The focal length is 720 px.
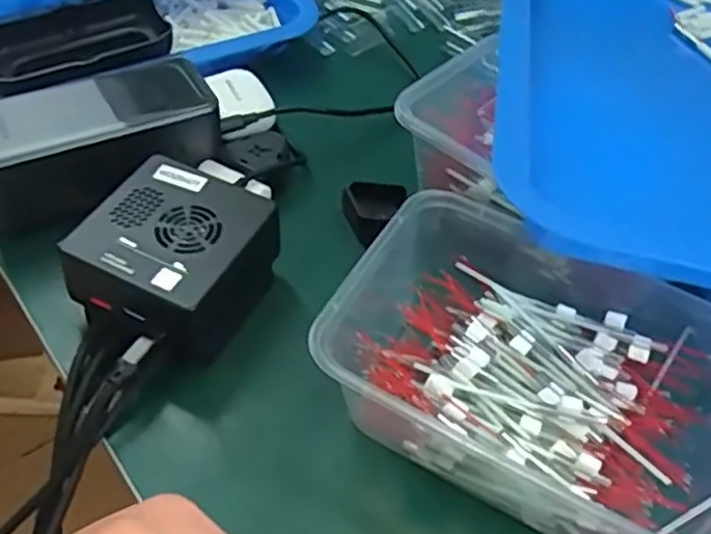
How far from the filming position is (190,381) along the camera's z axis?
333mm

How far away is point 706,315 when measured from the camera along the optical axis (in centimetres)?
30.9

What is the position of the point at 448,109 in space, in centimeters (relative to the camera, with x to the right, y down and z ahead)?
(5.1, -8.6, 39.1)

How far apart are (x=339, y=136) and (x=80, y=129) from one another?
156 millimetres

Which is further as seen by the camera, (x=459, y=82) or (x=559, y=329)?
(x=459, y=82)

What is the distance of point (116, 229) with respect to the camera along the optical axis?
12.66 inches

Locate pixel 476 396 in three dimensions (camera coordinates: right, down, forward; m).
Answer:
(0.051, 0.055, 0.303)

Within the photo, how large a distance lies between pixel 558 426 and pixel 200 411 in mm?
159

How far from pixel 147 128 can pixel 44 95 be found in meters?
0.064

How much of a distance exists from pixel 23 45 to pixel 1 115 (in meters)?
0.095

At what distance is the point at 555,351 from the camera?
32.1 centimetres

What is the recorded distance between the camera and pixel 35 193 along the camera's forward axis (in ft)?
1.272

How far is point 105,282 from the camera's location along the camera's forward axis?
0.316 m

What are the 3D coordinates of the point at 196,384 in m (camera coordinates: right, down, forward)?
(-0.075, 0.055, 0.333)

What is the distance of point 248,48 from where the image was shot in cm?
46.9

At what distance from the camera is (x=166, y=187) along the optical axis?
1.135 ft

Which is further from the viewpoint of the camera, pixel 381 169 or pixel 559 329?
pixel 381 169

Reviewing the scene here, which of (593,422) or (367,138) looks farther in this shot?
(367,138)

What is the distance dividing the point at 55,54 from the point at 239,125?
0.124m

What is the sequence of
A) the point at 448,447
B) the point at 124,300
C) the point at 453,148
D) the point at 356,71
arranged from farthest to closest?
the point at 356,71 > the point at 453,148 > the point at 124,300 > the point at 448,447

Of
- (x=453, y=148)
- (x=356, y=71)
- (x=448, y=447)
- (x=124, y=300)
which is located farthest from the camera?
(x=356, y=71)

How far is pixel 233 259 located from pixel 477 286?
0.121 meters

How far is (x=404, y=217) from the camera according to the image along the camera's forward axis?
1.089 ft
